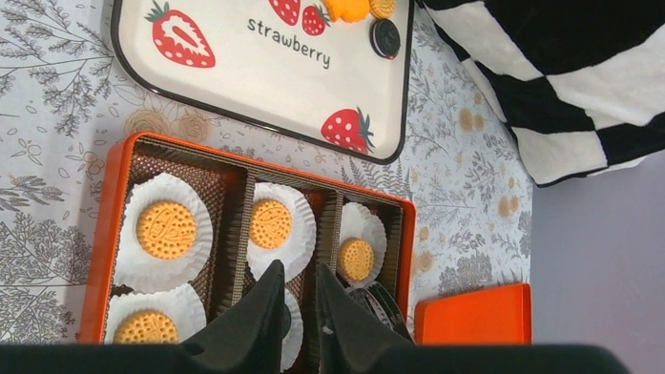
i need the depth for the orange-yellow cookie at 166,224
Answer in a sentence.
It's 340 mm away.

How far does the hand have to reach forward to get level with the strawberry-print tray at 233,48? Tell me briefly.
The strawberry-print tray at 233,48: 294 mm.

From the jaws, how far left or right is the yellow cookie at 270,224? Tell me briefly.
Around 34 mm to the left.

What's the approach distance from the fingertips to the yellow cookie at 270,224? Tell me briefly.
Something like 168 mm.

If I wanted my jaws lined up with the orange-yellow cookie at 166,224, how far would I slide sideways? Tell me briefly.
Probably 115 mm to the left.

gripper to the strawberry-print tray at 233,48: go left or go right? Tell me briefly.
Left for the strawberry-print tray at 233,48.

